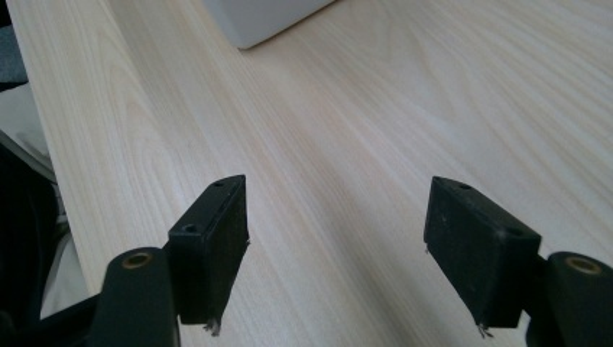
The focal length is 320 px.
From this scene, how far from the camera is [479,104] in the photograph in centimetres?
18.2

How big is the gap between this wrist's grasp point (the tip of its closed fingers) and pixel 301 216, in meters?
0.069

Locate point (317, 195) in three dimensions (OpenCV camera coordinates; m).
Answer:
(0.006, 0.013, 0.180)

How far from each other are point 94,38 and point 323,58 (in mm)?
198

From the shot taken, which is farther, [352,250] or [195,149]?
[195,149]

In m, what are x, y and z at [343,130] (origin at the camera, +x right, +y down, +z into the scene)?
(0.023, -0.026, 0.192)

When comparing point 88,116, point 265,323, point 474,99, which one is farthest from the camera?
point 88,116

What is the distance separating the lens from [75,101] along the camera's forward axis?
241 mm

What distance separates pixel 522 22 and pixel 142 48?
0.886ft

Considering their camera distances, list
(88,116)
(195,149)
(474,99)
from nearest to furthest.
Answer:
(474,99) → (195,149) → (88,116)

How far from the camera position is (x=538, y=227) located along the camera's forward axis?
15.6cm

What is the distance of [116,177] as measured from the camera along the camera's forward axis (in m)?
0.211

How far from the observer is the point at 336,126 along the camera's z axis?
0.193 m

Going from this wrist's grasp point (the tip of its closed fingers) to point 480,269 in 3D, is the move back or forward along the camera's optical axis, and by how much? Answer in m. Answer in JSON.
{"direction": "back", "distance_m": 0.038}

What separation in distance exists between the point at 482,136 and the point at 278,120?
0.120 m

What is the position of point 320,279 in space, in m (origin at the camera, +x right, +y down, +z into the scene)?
(0.007, 0.056, 0.165)

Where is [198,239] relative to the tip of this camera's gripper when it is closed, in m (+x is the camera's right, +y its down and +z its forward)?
(-0.032, 0.008, -0.045)

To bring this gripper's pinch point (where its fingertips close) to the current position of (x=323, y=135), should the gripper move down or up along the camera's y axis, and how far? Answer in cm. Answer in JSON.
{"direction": "up", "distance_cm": 3.0}

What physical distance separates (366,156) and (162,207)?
13.0 cm

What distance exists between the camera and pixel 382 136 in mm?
186

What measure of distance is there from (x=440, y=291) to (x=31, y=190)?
0.375 m

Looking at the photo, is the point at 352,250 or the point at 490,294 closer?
the point at 490,294

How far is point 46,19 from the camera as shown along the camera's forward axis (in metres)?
0.281

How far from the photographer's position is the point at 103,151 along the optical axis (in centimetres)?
22.1

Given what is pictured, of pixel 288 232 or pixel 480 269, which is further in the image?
pixel 288 232

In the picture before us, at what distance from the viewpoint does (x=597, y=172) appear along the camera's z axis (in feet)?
0.523

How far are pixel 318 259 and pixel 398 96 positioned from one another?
109 mm
